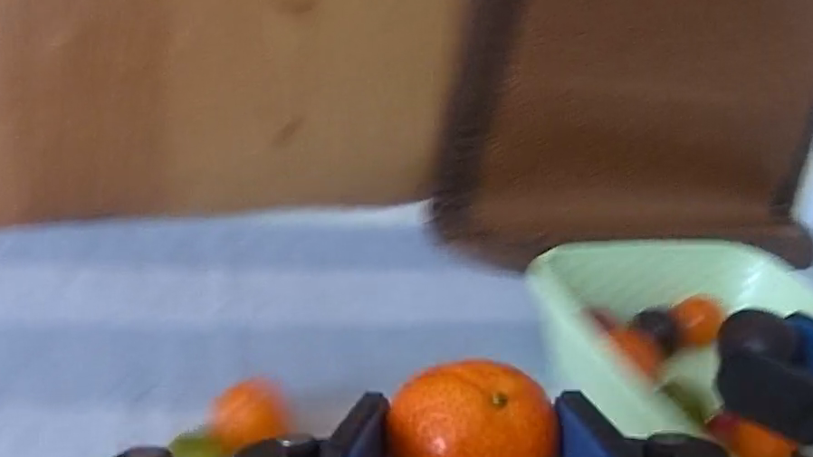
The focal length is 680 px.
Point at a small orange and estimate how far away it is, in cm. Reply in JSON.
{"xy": [633, 341], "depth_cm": 30.7}
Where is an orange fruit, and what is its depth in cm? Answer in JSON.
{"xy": [472, 431], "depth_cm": 12.7}
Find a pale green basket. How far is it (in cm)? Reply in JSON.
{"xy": [617, 276], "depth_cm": 35.5}
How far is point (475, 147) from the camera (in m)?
0.454
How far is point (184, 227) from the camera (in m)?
0.393
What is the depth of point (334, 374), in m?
0.299
